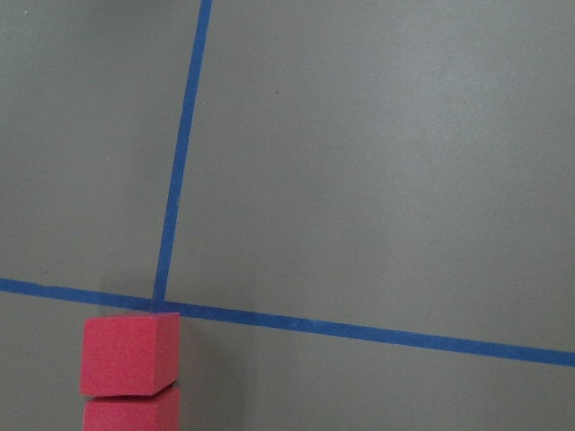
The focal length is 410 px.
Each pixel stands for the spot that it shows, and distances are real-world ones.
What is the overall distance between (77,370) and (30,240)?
0.374ft

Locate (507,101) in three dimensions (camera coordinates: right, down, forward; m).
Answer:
(0.178, -0.092, 0.335)

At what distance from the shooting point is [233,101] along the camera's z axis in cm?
35.2

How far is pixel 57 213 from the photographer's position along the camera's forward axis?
0.345 metres

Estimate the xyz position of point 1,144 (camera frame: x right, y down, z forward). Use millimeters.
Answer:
(-250, -61, 360)

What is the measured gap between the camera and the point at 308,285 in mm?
320

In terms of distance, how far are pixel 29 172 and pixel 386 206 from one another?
0.990 ft

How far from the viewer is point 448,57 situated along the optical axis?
1.132 ft

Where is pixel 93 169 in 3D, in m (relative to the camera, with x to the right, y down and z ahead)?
(-0.164, -0.038, 0.350)

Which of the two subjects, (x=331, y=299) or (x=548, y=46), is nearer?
(x=331, y=299)

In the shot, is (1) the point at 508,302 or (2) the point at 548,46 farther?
(2) the point at 548,46

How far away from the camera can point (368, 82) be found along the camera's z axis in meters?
0.347

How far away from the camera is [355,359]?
30.9cm

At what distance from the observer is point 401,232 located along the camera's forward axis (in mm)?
323

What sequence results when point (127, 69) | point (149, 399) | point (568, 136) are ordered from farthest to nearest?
point (127, 69) → point (568, 136) → point (149, 399)

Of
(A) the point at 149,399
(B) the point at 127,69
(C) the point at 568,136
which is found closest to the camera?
(A) the point at 149,399

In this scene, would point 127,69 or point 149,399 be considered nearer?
point 149,399

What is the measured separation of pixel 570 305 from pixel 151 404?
30.4cm

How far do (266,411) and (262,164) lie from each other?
190mm

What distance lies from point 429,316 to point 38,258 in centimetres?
31.5

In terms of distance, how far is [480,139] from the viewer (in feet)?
1.086

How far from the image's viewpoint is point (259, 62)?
35.7 cm

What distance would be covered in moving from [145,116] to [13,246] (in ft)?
0.506
